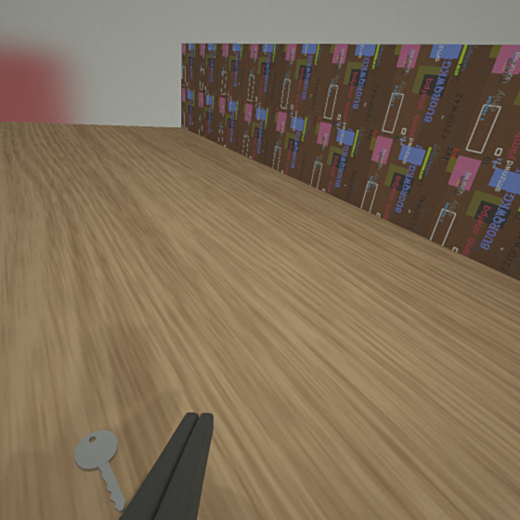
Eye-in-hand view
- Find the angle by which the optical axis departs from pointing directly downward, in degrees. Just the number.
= 62
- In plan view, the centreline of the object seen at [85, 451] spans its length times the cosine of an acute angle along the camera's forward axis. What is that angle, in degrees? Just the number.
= 35
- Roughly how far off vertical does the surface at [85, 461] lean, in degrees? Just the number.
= 89
